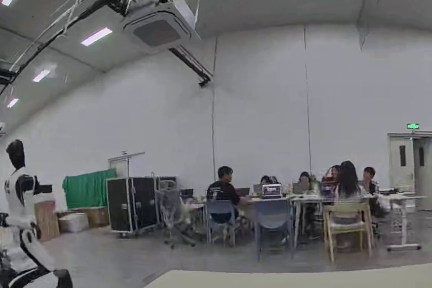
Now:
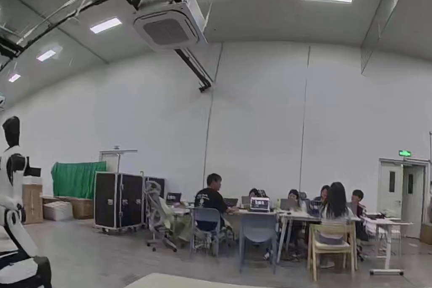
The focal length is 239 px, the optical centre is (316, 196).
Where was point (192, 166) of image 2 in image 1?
[201, 161]
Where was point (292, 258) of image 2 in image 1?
[309, 241]
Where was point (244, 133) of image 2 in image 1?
[249, 122]
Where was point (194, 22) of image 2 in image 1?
[184, 19]
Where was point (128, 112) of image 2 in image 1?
[131, 117]
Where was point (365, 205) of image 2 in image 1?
[378, 181]
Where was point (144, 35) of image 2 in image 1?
[135, 40]
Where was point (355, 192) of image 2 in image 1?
[367, 170]
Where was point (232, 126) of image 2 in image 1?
[236, 116]
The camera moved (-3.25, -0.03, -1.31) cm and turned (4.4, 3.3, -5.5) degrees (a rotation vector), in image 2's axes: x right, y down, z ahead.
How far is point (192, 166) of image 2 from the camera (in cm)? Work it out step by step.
In image 1: (201, 161)
Lens distortion: too large to triangulate
Estimated depth ≈ 574.4 cm
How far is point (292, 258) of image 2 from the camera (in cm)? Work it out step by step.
In image 1: (309, 241)
Lens distortion: small
Without the rotation = (309, 241) rotated by (-4.4, -3.3, 5.5) degrees = (290, 259)
Shift in x = 290 - 292 = -2 px, too small to triangulate
Estimated depth ≈ 388.1 cm
